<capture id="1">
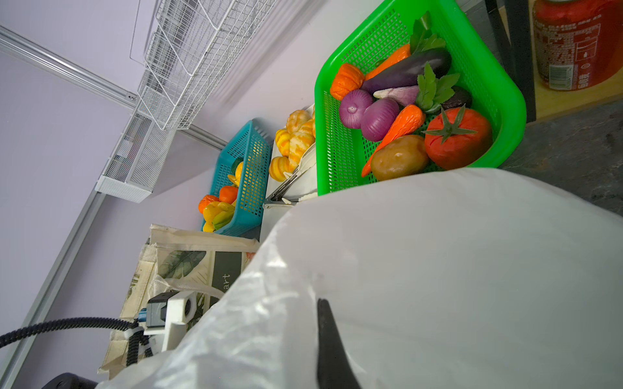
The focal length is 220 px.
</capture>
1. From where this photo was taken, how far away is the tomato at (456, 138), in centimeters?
26.2 centimetres.
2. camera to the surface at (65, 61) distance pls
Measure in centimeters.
59.3 centimetres.
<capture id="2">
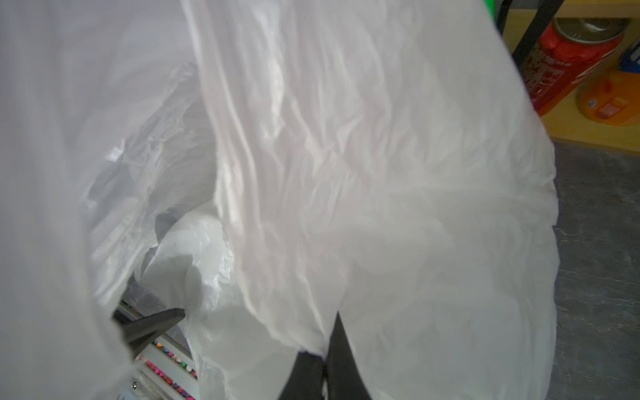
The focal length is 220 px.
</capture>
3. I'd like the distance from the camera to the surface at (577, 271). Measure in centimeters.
25.8 centimetres.
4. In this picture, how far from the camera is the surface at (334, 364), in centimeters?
6.4 centimetres.
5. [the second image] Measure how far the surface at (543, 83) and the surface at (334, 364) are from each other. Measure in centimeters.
33.4 centimetres.
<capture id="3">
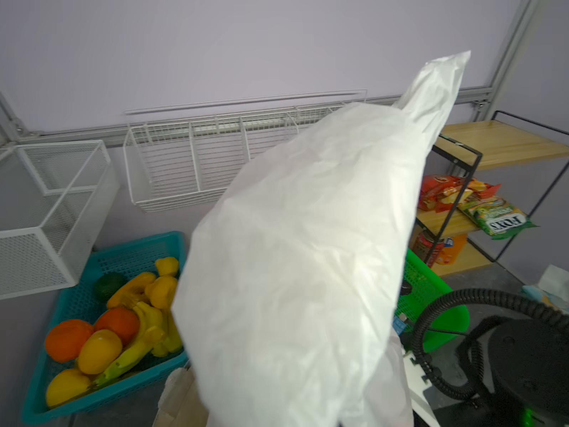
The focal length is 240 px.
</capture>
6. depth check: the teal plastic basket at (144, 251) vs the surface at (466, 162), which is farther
The teal plastic basket at (144, 251).
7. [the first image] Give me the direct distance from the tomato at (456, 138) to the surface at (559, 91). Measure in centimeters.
11.7 centimetres.
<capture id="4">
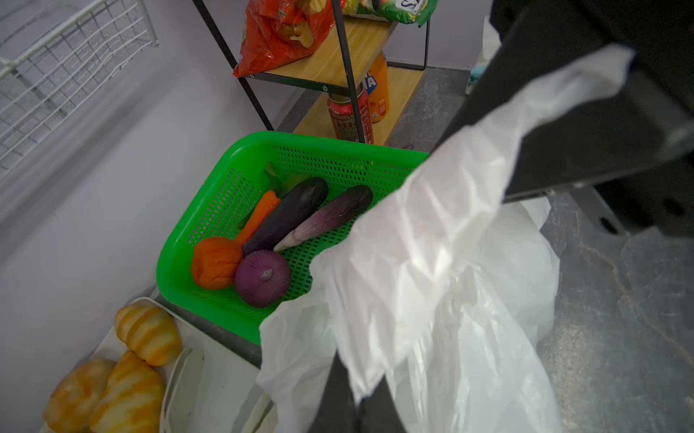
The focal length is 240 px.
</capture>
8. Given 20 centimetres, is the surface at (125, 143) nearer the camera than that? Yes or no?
No.
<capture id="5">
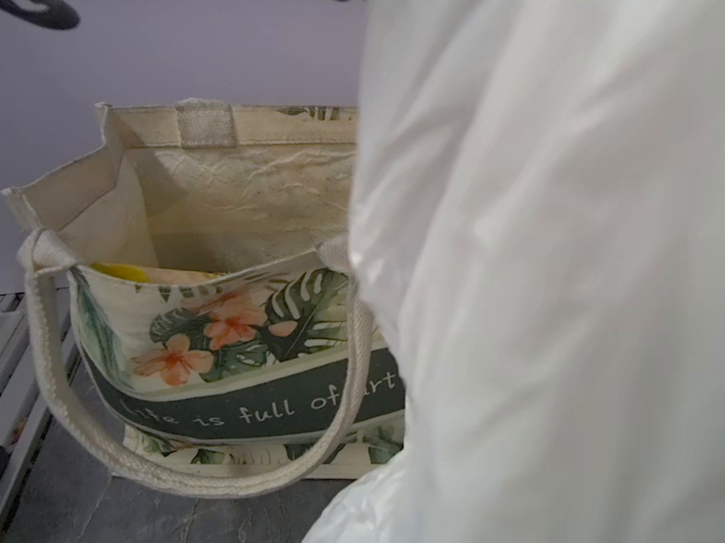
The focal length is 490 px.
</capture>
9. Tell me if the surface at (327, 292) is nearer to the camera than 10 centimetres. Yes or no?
No.
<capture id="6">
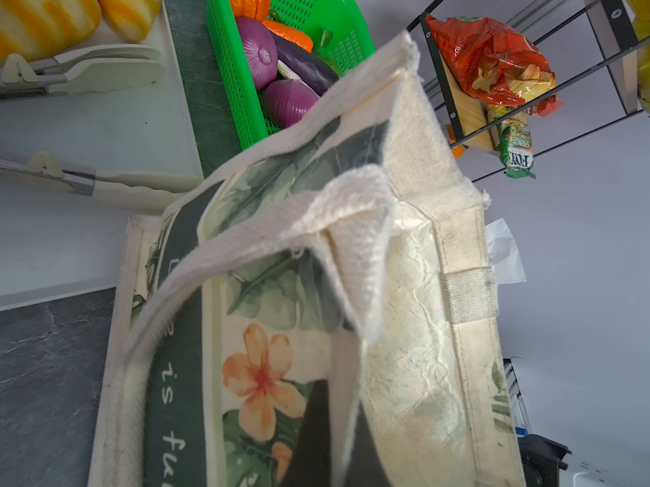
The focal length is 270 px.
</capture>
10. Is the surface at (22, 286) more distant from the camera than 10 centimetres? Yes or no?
Yes.
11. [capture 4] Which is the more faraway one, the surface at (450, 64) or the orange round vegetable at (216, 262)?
The surface at (450, 64).
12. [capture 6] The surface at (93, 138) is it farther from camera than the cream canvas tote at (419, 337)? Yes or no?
Yes.
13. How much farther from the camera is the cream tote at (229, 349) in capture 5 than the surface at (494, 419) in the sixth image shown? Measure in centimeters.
13.6 centimetres.
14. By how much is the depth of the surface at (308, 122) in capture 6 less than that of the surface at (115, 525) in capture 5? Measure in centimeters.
33.5 centimetres.
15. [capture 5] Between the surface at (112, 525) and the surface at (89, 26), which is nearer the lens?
The surface at (112, 525).
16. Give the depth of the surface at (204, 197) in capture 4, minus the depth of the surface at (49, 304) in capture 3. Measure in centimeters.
-13.9 centimetres.
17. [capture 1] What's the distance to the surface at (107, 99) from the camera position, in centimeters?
66.5 centimetres.
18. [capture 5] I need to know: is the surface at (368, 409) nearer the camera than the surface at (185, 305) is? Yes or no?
No.
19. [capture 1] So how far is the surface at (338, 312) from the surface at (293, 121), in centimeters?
55.6 centimetres.
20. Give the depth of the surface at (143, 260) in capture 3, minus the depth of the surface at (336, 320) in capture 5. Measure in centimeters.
32.7 centimetres.
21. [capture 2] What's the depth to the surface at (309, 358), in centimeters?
6.6 centimetres.
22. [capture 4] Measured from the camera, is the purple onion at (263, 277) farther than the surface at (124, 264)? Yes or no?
No.
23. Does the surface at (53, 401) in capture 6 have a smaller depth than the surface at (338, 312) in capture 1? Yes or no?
No.
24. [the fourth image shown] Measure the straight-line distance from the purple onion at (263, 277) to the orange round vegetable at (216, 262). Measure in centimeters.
6.5 centimetres.
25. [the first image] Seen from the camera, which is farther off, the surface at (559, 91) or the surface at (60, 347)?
The surface at (60, 347).
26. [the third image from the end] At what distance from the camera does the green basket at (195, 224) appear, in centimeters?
35.7 centimetres.
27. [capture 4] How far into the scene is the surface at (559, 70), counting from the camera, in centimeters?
6.0 centimetres.
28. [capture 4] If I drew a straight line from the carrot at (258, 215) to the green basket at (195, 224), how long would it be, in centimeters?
8.9 centimetres.
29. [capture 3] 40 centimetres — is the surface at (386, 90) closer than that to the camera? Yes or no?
No.
